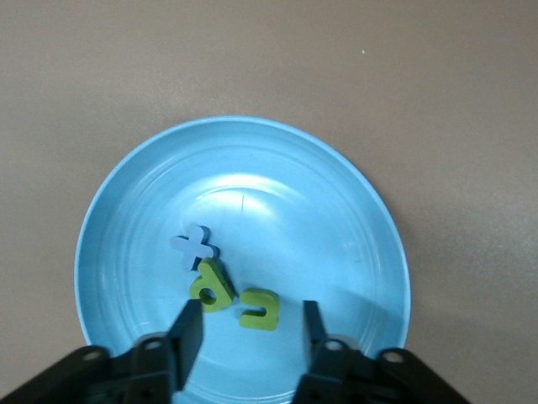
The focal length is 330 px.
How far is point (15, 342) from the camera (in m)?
0.243
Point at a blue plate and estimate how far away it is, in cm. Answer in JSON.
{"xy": [301, 227], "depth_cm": 19.9}
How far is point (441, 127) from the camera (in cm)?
18.7
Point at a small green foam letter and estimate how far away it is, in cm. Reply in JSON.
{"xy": [264, 319], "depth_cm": 19.8}
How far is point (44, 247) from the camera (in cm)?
23.4
